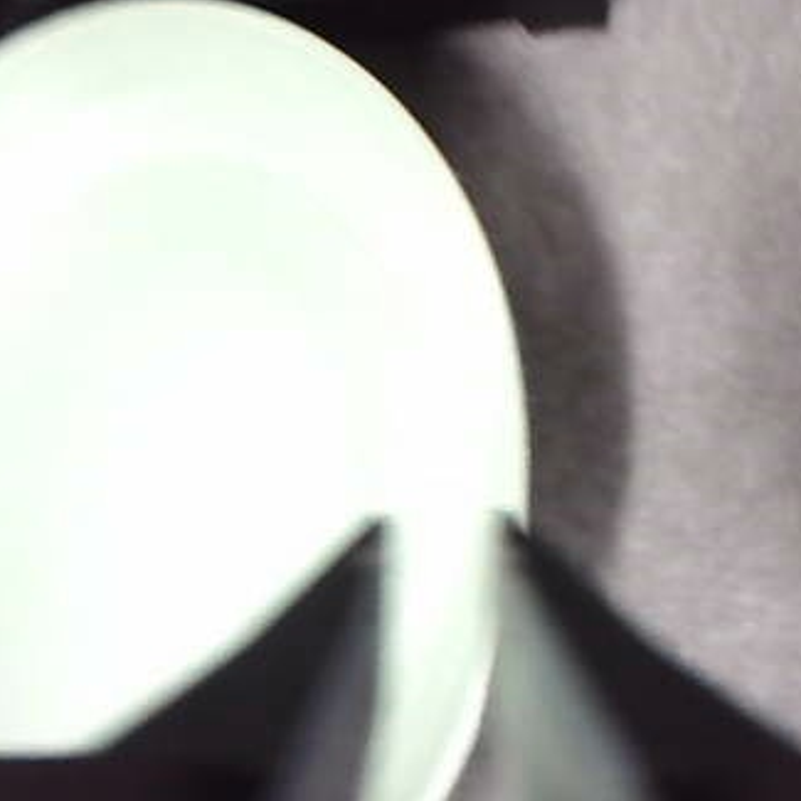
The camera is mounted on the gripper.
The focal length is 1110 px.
In this image, the green plate @ (131, 380) sits on the gripper's left.
The approach-axis offset between the TCP and the green plate @ (131, 380) is 0.12 metres.
